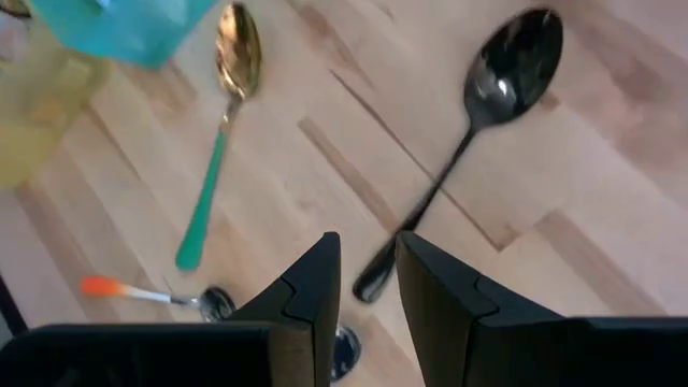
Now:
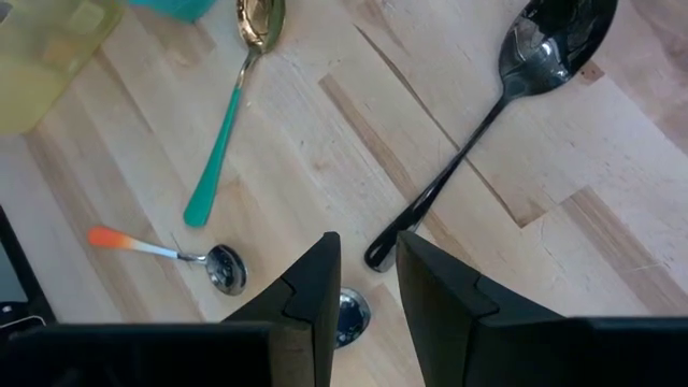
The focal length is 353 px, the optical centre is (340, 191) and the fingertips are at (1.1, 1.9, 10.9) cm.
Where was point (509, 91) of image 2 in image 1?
[476, 124]
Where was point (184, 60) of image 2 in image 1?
[169, 110]
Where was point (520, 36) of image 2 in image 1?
[480, 74]
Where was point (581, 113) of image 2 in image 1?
[544, 139]
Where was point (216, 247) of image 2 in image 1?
[208, 289]
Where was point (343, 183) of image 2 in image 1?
[327, 219]
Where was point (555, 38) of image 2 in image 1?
[508, 78]
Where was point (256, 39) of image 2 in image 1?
[237, 88]
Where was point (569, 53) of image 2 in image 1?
[522, 90]
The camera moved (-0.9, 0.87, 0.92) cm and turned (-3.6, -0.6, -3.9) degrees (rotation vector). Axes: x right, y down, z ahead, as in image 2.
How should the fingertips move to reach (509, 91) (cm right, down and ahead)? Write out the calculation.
In image 1: (476, 124)
Lens distortion: small
Without the rotation = (476, 124) rotated by (3.6, 0.6, 3.9) degrees = (487, 110)
Shift in x = 487 - 509 = -22 px
Pixels from centre = 487 - 340 = 147 px
Depth = (focal length × move right - pixels from centre × move ahead) / shift = (353 × (-0.9) - 147 × 0.92) / (-22) = (-317.7 - 135.24) / (-22) = -452.94 / (-22) = 20.6 cm
Right of the camera ≈ 10.0 cm
Down from the camera ≈ -5.9 cm
From the fingertips = (right, down, depth) - fingertips = (10.0, -5.9, 20.6) - (1.1, 1.9, 10.9) = (8.9, -7.8, 9.7) cm
Would closing now pinch that exact spot? no
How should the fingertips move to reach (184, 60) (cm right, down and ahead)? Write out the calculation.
In image 1: (169, 110)
Lens distortion: small
Without the rotation = (169, 110) rotated by (3.6, 0.6, 3.9) degrees = (177, 75)
Shift in y = 75 - 60 = 15 px
Pixels from centre = 75 - 191 = -116 px
Depth = (focal length × move down - pixels from centre × move ahead) / shift = (353 × 0.87 - (-116) × 0.92) / 15 = (307.11 - (-106.72)) / 15 = 413.83 / 15 = 27.6 cm
Right of the camera ≈ -12.4 cm
Down from the camera ≈ -10.4 cm
From the fingertips = (right, down, depth) - fingertips = (-12.4, -10.4, 27.6) - (1.1, 1.9, 10.9) = (-13.5, -12.3, 16.7) cm
Would closing now pinch that exact spot? no
